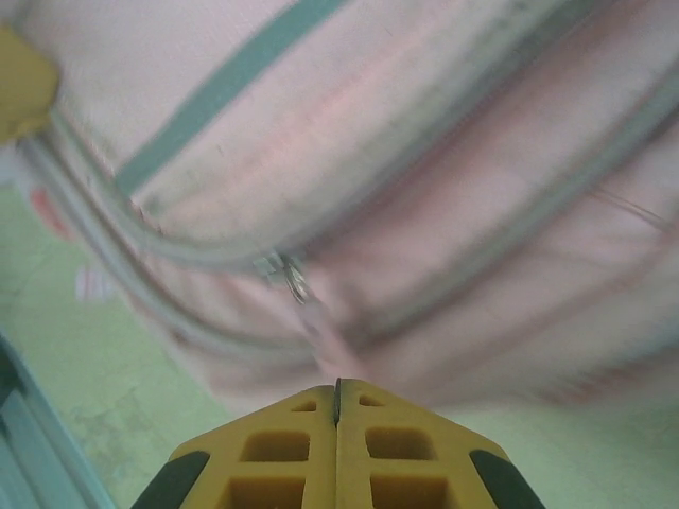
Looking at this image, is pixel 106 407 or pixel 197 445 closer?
pixel 197 445

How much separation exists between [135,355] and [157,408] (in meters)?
0.038

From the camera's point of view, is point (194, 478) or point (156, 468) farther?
point (156, 468)

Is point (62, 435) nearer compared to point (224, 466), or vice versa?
point (224, 466)

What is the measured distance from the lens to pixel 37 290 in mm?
316

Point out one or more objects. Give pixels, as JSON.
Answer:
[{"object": "bag", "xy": [424, 159]}]

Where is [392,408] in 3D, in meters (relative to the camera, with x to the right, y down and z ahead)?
(0.010, 0.029, 0.078)

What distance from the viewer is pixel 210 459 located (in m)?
0.061

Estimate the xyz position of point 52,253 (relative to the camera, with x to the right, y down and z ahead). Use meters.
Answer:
(-0.219, 0.002, 0.318)

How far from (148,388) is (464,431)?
232 millimetres

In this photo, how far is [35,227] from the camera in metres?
0.335

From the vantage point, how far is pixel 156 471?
0.770 ft

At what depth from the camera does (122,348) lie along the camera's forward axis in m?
0.267

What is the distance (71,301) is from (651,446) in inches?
13.36

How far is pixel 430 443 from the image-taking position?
0.223 ft

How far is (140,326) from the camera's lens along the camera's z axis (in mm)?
265

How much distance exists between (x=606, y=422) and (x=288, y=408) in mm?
140

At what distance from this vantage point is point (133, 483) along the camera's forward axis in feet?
0.787
